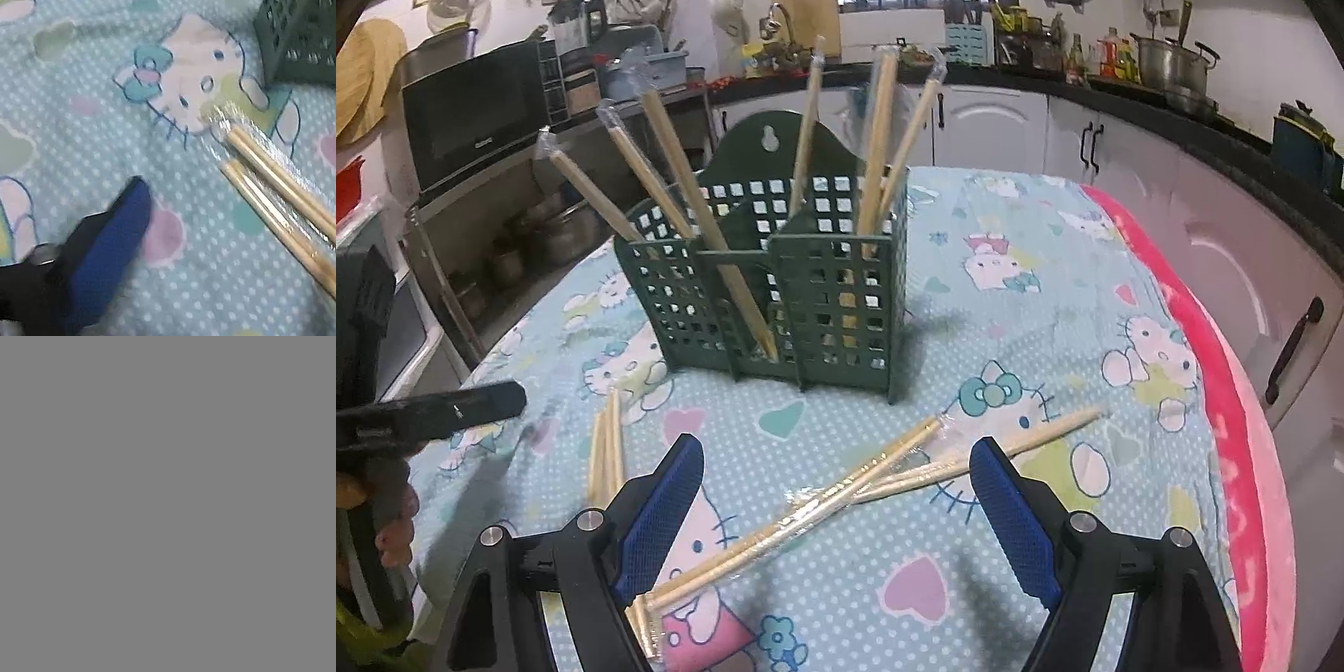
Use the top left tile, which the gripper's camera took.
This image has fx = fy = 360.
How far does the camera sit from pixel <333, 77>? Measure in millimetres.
Estimated at 215 millimetres.
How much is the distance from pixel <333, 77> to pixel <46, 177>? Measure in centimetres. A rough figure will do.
Around 19 centimetres.
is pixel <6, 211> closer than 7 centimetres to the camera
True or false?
False.
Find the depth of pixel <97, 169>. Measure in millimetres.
The depth is 177 millimetres.
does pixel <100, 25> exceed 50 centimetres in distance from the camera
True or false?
False.
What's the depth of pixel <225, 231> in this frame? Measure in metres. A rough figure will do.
About 0.17 metres from the camera.
